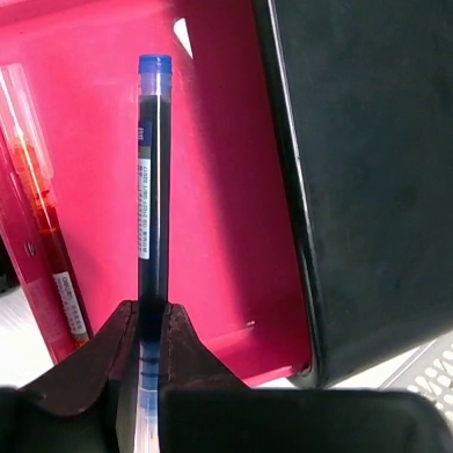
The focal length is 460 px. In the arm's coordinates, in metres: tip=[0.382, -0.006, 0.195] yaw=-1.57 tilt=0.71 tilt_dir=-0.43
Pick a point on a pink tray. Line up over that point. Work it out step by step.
Pink tray: pixel (79, 34)
Where the gripper would land: (153, 312)
Gap right in the picture ≈ -0.011 m
Gap up in the picture ≈ 0.095 m
Picture right, in the arm's axes = (cos(yaw), sin(yaw)) = (cos(-1.57), sin(-1.57)) = (0.001, -1.000)
Picture up, in the arm's axes = (-sin(yaw), cos(yaw)) = (1.000, 0.001)
Move = gap right * picture right + gap up * picture up = -0.011 * (0.001, -1.000) + 0.095 * (1.000, 0.001) = (0.095, 0.011) m
Goal = tip + move = (0.382, -0.006) + (0.095, 0.011) = (0.477, 0.005) m
Distance to move = sqrt(0.095^2 + 0.011^2) = 0.096 m
Lined up before the move (within 0.02 m)? 0.096 >= 0.02, so no
